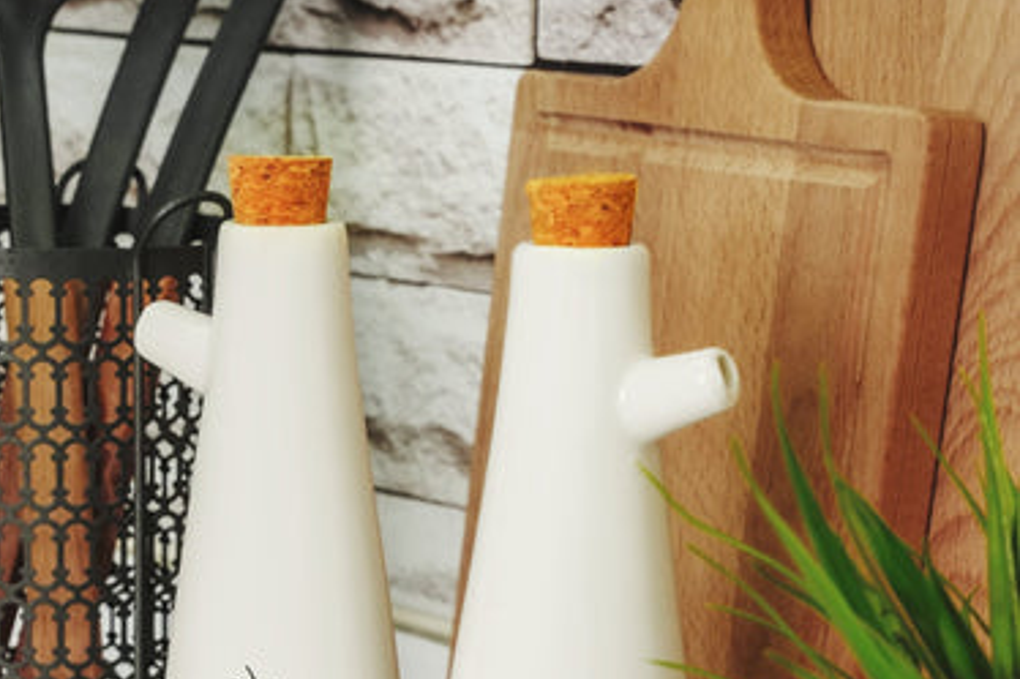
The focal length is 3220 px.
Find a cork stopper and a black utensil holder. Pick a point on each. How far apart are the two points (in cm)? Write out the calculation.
Cork stopper: at (582, 211), depth ≈ 75.6 cm
Black utensil holder: at (12, 527), depth ≈ 94.7 cm
Gap across the image ≈ 17.1 cm
Depth gap = 94.7 − 75.6 = 19.1 cm
Distance = √(gap across the image² + depth gap²) = √(17.1² + 19.1²) = 25.6 cm
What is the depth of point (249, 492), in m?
0.800
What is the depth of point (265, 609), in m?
0.801
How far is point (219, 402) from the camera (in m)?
0.803
